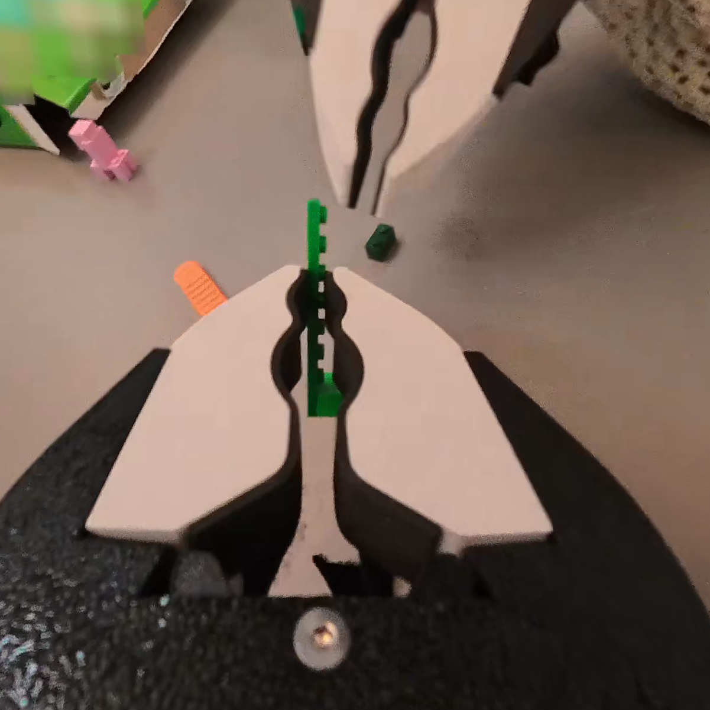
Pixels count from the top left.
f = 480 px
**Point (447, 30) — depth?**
14.1 cm.

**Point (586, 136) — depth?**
24.8 cm.

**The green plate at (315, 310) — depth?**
13.3 cm.

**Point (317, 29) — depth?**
15.0 cm.

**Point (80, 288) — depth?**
26.6 cm.

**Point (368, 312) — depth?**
10.7 cm.

